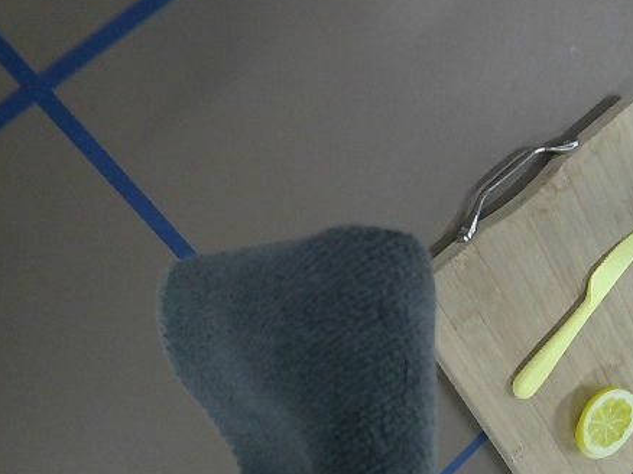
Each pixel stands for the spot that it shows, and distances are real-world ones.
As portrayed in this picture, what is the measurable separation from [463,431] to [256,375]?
422 millimetres

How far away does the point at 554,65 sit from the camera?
1.575ft

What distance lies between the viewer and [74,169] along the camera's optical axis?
37.4 cm

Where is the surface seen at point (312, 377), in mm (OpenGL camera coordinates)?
(-1, -26, -122)

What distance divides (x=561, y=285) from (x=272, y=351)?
16.62 inches

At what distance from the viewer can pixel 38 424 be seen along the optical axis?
39.3cm

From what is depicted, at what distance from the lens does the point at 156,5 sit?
14.74 inches

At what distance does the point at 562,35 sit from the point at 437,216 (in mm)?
156

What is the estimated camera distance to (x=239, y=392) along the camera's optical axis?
0.147 metres

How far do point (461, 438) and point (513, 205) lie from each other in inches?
7.41

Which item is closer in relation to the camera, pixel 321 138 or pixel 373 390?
pixel 373 390

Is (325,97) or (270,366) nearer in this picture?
(270,366)

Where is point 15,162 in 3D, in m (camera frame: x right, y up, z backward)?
(-0.158, 0.039, -0.363)

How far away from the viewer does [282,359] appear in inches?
5.02

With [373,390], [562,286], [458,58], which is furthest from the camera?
[562,286]

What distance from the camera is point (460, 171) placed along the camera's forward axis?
468 mm

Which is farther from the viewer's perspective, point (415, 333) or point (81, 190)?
point (81, 190)

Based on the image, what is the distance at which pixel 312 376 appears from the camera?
0.122m

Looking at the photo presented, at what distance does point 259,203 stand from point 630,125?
0.940ft

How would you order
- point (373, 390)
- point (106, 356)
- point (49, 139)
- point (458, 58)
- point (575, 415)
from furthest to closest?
point (575, 415), point (458, 58), point (106, 356), point (49, 139), point (373, 390)

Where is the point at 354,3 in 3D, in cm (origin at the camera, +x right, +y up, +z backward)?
(2.3, 14.1, -41.6)

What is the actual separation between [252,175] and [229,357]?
0.905 feet

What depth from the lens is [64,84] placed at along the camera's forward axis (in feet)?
1.197
